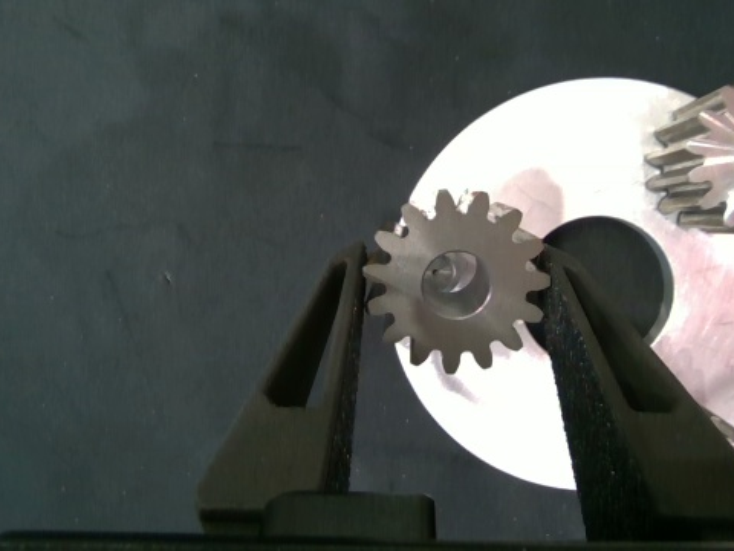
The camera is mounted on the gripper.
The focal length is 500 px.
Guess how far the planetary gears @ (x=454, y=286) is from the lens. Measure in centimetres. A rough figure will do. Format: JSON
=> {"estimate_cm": 12}
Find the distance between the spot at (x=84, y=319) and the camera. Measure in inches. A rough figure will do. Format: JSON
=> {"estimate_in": 7}
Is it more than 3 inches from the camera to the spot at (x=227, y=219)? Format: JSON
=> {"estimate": true}
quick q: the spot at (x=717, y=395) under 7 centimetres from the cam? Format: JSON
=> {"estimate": false}
